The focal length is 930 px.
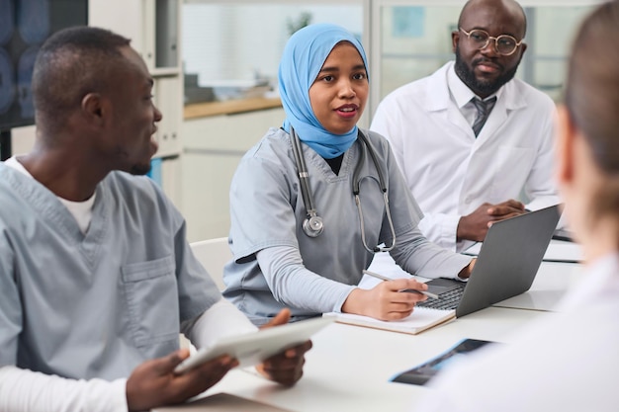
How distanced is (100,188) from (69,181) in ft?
0.26

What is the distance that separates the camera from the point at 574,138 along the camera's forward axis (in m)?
0.64

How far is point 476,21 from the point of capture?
2736 millimetres

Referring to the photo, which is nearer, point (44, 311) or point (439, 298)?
point (44, 311)

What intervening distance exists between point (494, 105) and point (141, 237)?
1598mm

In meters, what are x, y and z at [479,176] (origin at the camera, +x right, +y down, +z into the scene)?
(0.52, -0.09, 2.82)

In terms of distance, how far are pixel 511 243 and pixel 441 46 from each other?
7.33 ft

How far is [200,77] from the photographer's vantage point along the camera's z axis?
4512 millimetres

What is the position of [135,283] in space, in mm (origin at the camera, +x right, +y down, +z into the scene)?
(-275, 122, 1467)

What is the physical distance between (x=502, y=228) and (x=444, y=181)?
3.66 feet

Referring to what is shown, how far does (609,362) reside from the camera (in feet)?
1.98

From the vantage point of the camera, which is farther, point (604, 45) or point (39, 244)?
point (39, 244)

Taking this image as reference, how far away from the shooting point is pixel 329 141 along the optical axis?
202 cm

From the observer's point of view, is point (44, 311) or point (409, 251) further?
point (409, 251)

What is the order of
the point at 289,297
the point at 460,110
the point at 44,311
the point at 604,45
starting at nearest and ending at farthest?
the point at 604,45 → the point at 44,311 → the point at 289,297 → the point at 460,110

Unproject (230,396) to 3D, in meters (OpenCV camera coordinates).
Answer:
(-0.11, 0.27, 1.30)

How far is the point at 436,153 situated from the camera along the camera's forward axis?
2.80 meters

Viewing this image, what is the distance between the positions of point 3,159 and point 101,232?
1655 mm

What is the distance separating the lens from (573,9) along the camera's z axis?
361 cm

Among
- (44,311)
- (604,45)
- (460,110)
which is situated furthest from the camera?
(460,110)

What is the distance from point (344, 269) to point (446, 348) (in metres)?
0.52

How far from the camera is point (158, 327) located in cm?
148

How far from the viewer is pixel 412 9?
12.8 ft
